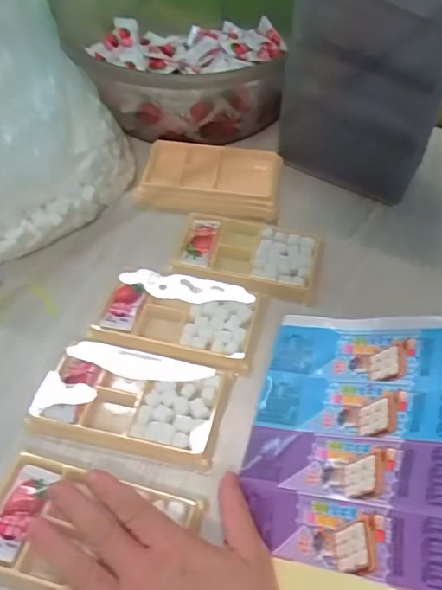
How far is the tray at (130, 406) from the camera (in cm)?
37.7
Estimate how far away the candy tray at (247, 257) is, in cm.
46.6
